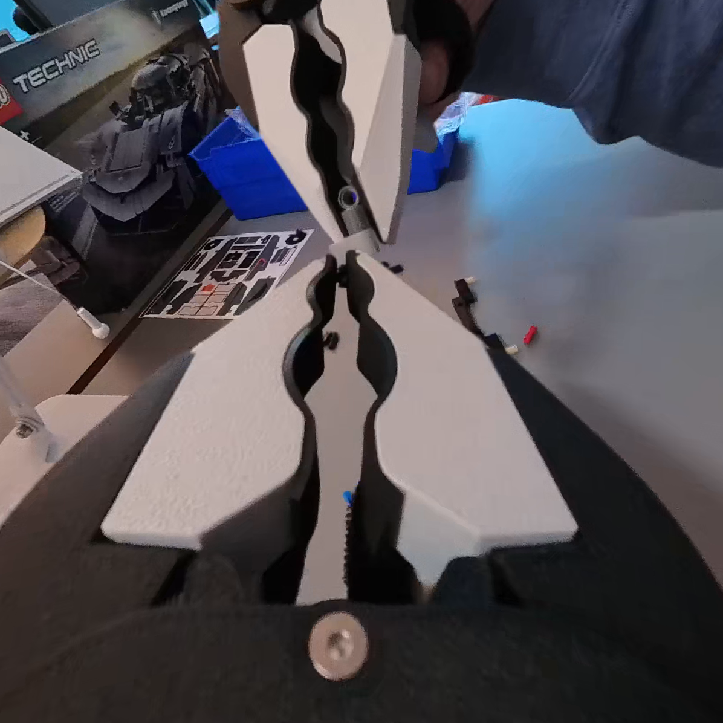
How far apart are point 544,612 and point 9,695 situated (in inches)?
2.17

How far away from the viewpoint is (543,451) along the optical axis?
78mm

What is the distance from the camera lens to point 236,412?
8.2cm

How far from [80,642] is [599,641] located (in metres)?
0.055

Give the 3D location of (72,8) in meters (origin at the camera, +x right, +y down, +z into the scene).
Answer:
(-0.425, -0.519, 0.639)

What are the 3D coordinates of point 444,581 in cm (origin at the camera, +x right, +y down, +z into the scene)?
(1.0, 2.5, 6.2)

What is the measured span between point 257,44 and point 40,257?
1.454ft

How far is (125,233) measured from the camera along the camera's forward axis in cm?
53.4

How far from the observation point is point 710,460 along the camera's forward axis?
259 mm

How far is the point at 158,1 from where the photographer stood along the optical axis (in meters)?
0.555

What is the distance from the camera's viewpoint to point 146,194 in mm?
559

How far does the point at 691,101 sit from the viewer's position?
25.7 centimetres

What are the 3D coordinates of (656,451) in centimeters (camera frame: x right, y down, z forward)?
(15.3, 4.5, 26.9)

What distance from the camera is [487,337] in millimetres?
341

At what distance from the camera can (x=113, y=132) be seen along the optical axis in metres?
0.510

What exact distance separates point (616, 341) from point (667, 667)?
0.299 meters

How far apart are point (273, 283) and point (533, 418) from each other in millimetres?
432
